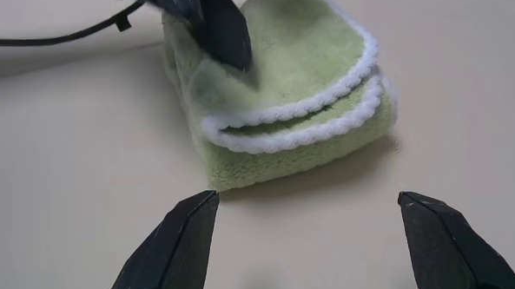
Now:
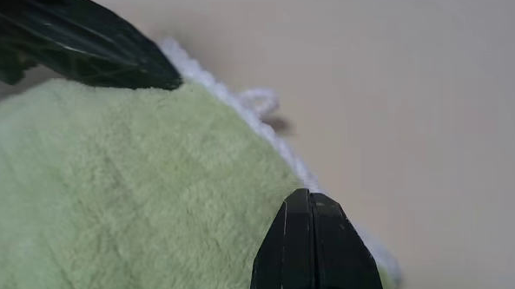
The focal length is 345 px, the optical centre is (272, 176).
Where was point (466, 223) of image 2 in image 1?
[446, 134]
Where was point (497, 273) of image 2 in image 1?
[453, 155]
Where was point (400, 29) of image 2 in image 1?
[453, 41]
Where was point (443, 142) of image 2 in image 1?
[451, 99]
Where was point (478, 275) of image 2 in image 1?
[442, 153]
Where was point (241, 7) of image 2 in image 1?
[349, 7]
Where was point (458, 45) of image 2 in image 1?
[491, 59]
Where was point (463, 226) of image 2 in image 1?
[444, 134]
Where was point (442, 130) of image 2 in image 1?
[454, 94]
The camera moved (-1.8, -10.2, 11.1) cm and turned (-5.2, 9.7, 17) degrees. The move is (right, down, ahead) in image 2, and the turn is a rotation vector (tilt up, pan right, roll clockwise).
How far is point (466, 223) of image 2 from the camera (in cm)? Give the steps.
Same point in image 1: (446, 134)
Lens distortion: small
With the camera's turn undone = (446, 134) rotated by (5.2, -9.7, -17) degrees = (358, 67)
Parallax in y = 67 - 223 = -156 px
Pixels from centre = 67 - 176 = -109 px
Depth = (focal length · move down - pixels from centre · move ahead) / parallax = (345 · (-10.2) - (-109) · 11.1) / (-156) = (-3519 - (-1209.9)) / (-156) = -2309.1 / (-156) = 14.8 cm
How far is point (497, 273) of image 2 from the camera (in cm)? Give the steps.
Same point in image 1: (453, 155)
Lens distortion: small
With the camera's turn undone = (453, 155) rotated by (5.2, -9.7, -17) degrees = (369, 85)
Parallax in y = 85 - 273 = -188 px
Pixels from centre = 85 - 176 = -91 px
Depth = (focal length · move down - pixels from centre · move ahead) / parallax = (345 · (-10.2) - (-91) · 11.1) / (-188) = (-3519 - (-1010.1)) / (-188) = -2508.9 / (-188) = 13.3 cm
